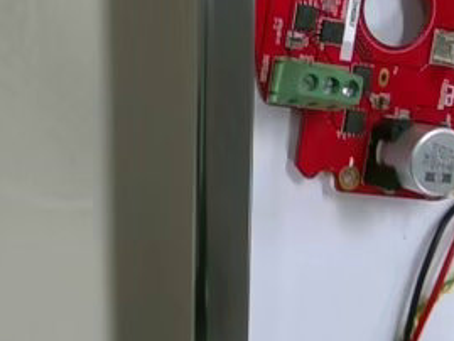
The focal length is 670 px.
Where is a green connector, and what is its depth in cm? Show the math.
Position in the image: (287, 81)
Edges: (270, 80), (362, 92)
Apparent span = sqrt((362 - 270)^2 + (92 - 80)^2) = 93 px
Physical span ≈ 1.9 cm
Depth = focal length * physical span / apparent span = 670 * 1.9 / 93 = 13.7 cm
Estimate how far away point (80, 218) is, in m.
0.14
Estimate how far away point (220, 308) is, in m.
0.13
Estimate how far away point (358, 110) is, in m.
0.15
